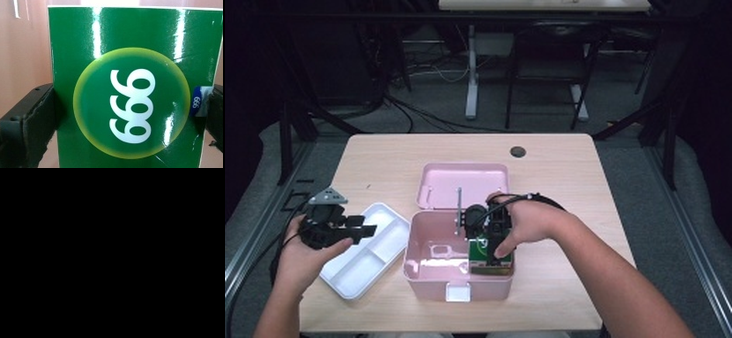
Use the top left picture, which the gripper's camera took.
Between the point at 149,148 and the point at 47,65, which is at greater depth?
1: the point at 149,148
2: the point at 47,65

2: the point at 47,65

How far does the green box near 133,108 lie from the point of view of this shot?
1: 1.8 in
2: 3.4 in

2: 3.4 in

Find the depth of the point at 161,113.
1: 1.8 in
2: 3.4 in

2: 3.4 in

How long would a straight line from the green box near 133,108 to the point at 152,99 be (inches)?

0.4 in

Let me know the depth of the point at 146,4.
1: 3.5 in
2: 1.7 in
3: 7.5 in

3: 7.5 in

